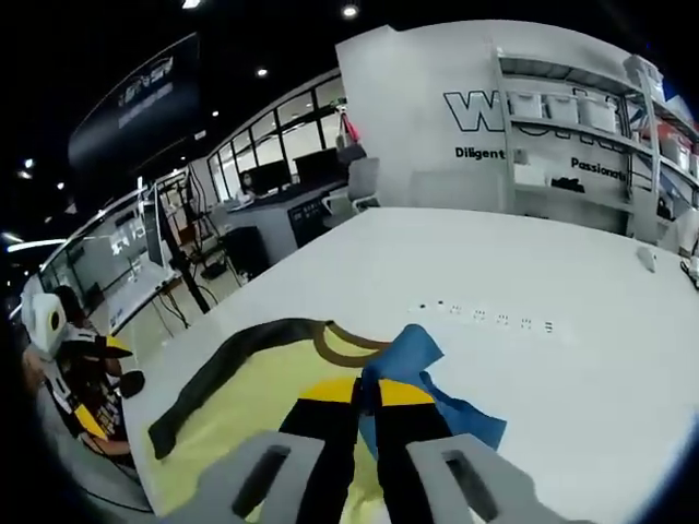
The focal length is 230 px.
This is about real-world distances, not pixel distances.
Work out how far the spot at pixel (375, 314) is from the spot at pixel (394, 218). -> It comes to 11.5 in.
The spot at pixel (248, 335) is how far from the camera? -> That's 10.1 in.
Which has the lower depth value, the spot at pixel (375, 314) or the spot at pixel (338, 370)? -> The spot at pixel (338, 370).
